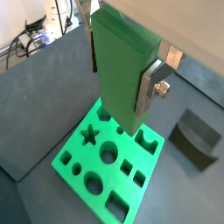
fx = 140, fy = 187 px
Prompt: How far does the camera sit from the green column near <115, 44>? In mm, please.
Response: 109

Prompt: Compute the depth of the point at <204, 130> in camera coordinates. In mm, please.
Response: 458

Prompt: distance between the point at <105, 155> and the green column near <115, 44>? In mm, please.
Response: 345

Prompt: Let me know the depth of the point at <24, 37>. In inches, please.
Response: 27.2

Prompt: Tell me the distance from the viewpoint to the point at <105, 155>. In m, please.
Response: 0.424

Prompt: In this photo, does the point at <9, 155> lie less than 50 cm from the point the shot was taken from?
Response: Yes.

